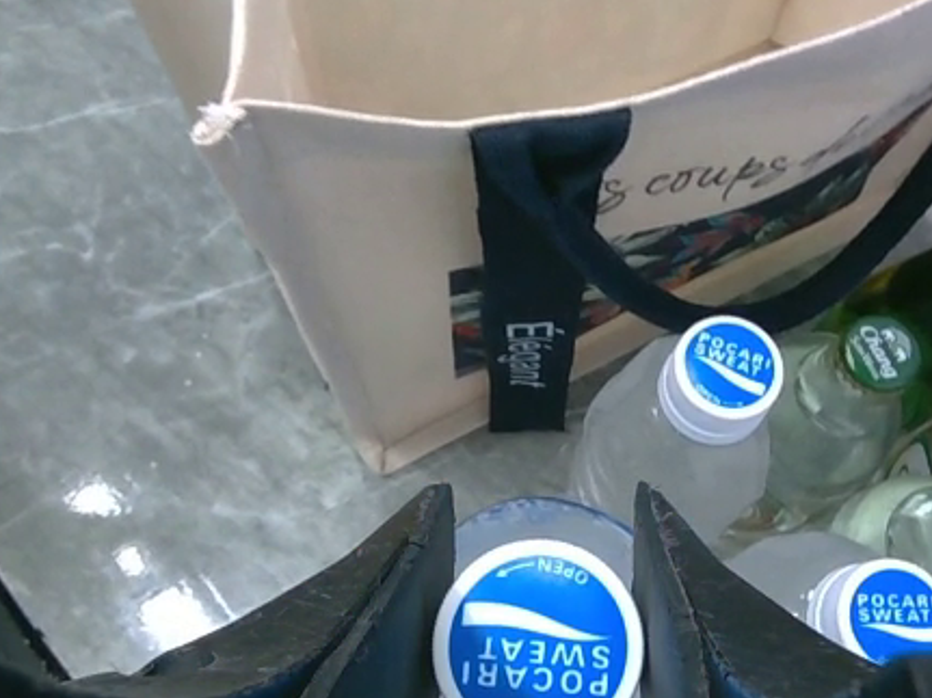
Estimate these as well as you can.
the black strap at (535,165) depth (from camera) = 19.8 cm
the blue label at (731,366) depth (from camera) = 22.4 cm
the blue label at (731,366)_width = 2.3 cm
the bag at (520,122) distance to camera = 19.1 cm
